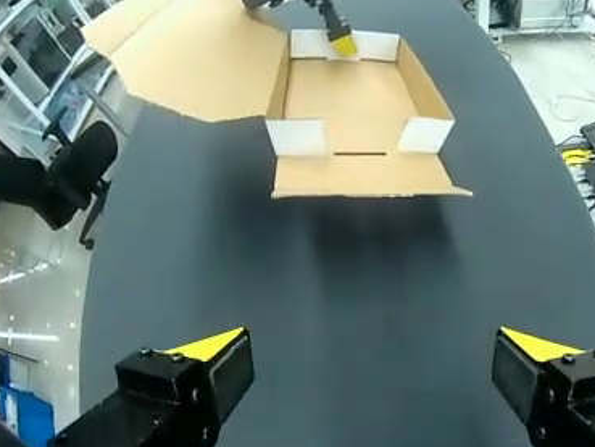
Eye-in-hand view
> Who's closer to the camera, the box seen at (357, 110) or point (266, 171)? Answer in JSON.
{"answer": "box seen at (357, 110)"}
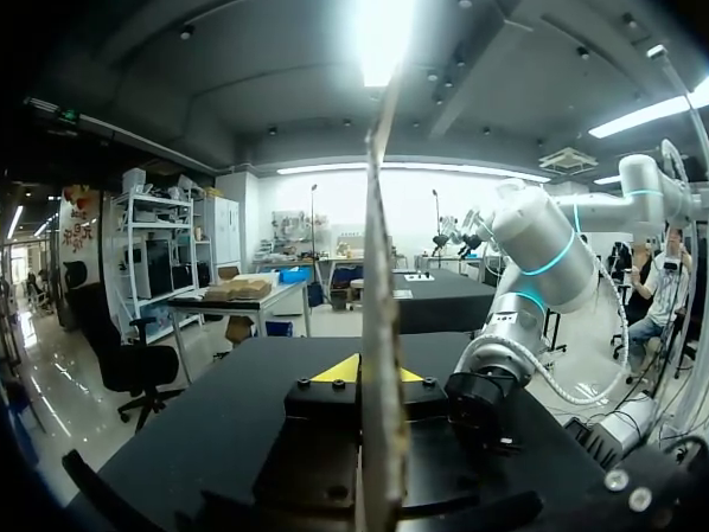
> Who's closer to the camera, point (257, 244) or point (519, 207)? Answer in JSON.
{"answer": "point (519, 207)"}
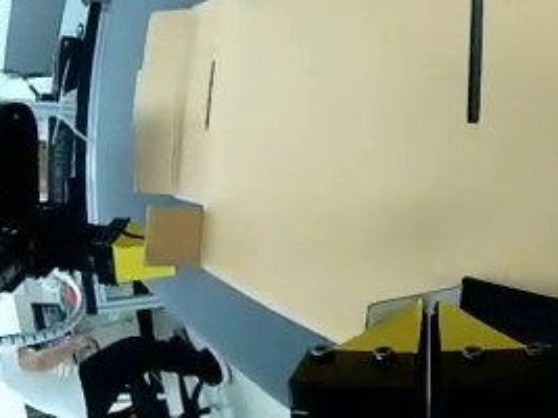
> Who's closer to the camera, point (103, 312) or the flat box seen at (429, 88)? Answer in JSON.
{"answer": "flat box seen at (429, 88)"}
